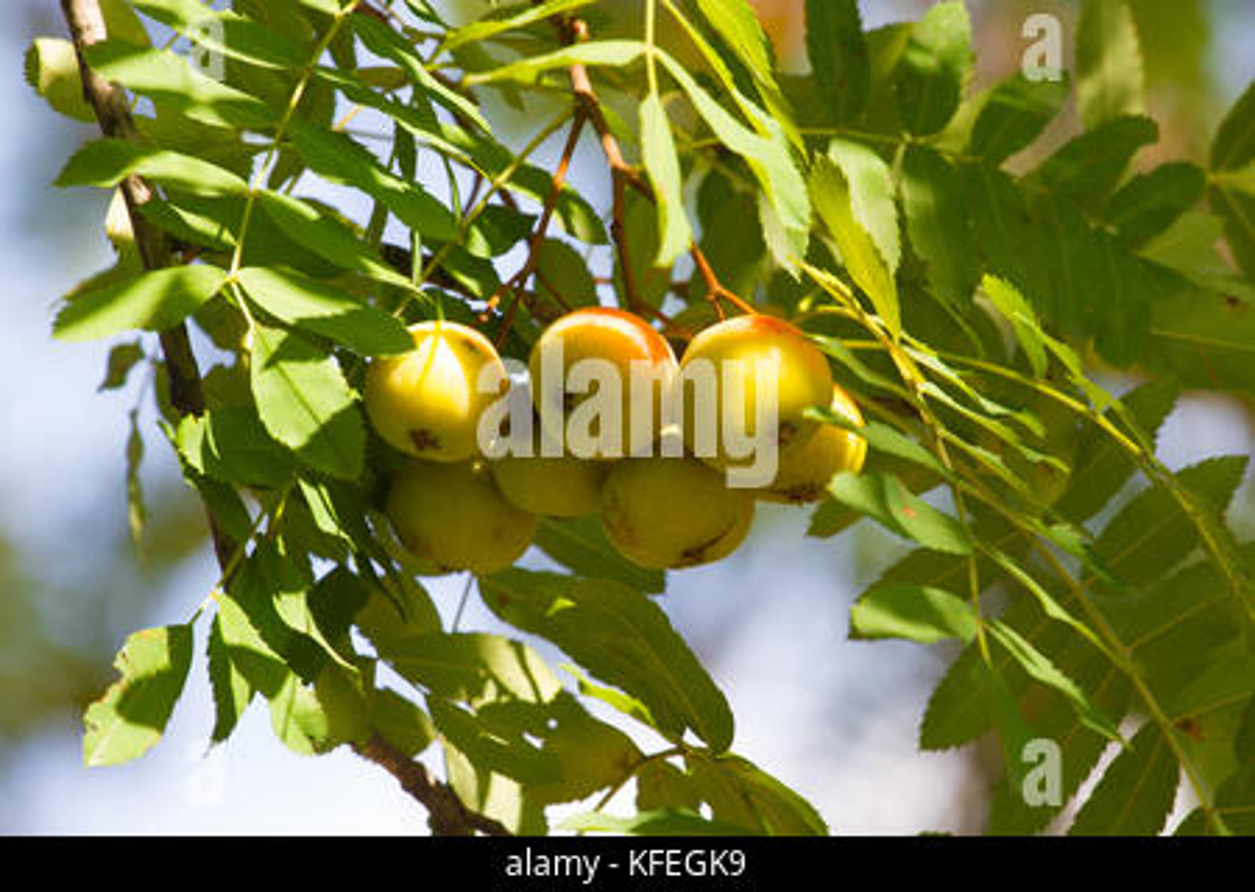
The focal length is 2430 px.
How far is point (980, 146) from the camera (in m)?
0.481
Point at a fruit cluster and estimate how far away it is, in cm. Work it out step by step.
Location: (601, 475)
Edges: (394, 447), (857, 425)
Span in the image = sqrt((857 - 394)^2 + (447 - 425)^2) = 464 px
Actual span: about 8.0 cm
Distance = focal length * actual span / span in the image = 2430 * 8.0 / 464 = 41.9 cm
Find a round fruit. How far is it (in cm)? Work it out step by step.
Location: (740, 388)
Edges: (684, 439), (807, 341)
Span in the image = sqrt((807 - 684)^2 + (439 - 341)^2) = 157 px
Actual span: about 2.6 cm
Distance = focal length * actual span / span in the image = 2430 * 2.6 / 157 = 40.2 cm
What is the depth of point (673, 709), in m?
0.449
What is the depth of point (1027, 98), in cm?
48.0
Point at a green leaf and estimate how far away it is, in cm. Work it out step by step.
Location: (617, 645)
Edges: (500, 572), (732, 723)
Span in the image = sqrt((732 - 500)^2 + (723 - 572)^2) = 277 px
Actual span: about 5.1 cm
Distance = focal length * actual span / span in the image = 2430 * 5.1 / 277 = 44.7 cm
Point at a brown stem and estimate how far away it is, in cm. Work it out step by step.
Location: (536, 238)
Edges: (497, 344), (584, 115)
Span in the image = sqrt((584 - 497)^2 + (344 - 115)^2) = 245 px
Actual span: about 4.4 cm
Distance = focal length * actual span / span in the image = 2430 * 4.4 / 245 = 43.6 cm
